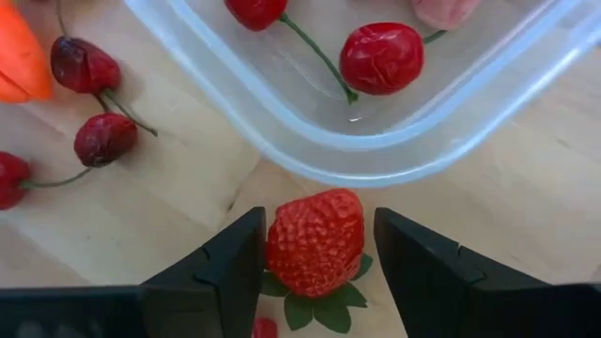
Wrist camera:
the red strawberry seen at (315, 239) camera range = 9.2 cm
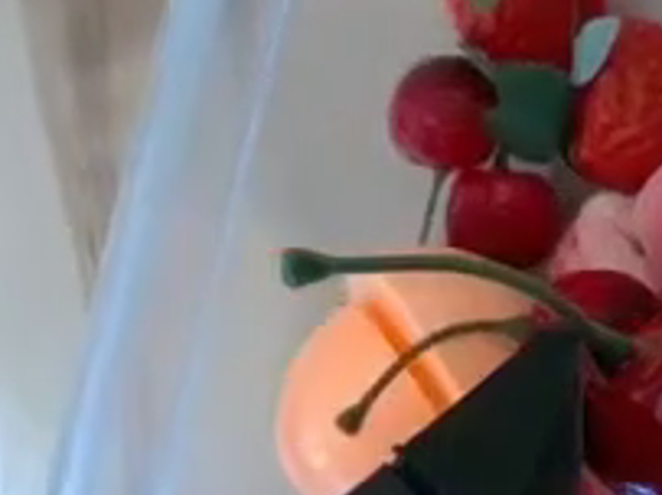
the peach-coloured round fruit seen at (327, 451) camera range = 17.3 cm
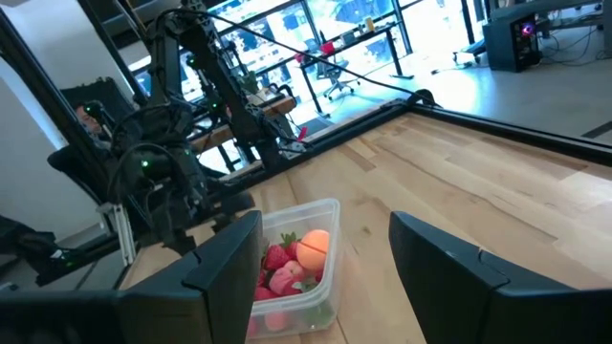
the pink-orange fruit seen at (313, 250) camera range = 38.3 cm
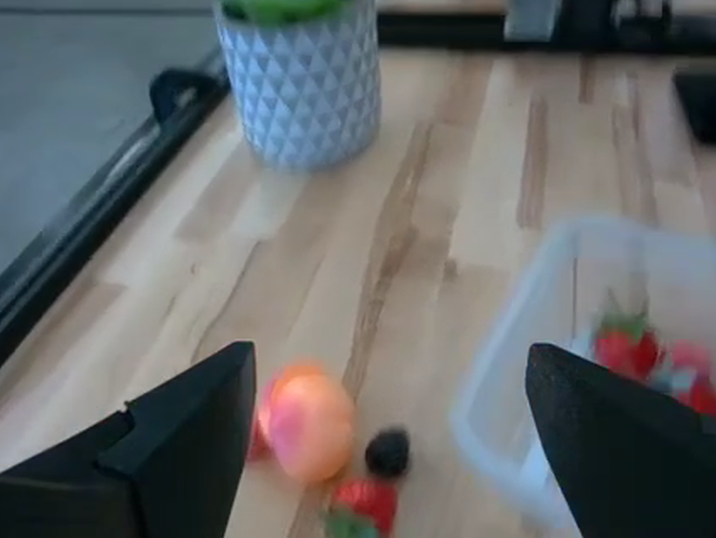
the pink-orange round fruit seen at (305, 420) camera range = 28.5 cm
